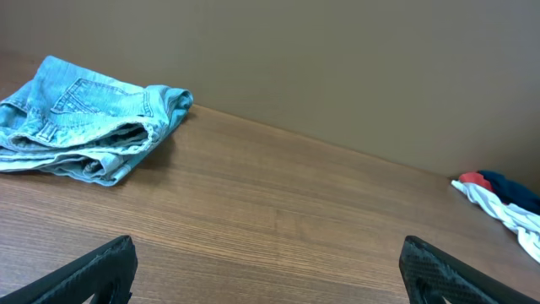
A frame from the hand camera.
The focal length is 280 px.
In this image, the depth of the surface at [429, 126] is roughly 64.4 cm.
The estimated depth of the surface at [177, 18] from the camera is 51.0 cm.
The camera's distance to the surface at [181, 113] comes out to 50.6 cm.
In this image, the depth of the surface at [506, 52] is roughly 55.5 cm.
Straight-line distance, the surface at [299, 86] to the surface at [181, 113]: 25.0 cm.
